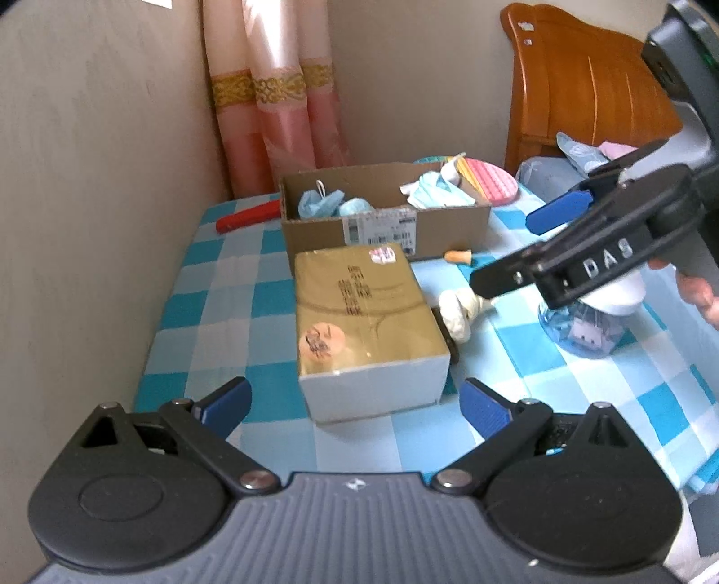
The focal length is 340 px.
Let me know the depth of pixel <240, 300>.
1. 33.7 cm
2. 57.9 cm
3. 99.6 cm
1. 33.7 cm
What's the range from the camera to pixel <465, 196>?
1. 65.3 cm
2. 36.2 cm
2. 36.2 cm
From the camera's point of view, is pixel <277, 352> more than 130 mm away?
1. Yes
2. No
1. Yes
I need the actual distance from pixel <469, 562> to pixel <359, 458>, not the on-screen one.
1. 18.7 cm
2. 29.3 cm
1. 18.7 cm
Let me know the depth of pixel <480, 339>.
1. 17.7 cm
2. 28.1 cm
2. 28.1 cm
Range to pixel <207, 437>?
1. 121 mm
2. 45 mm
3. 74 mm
3. 74 mm
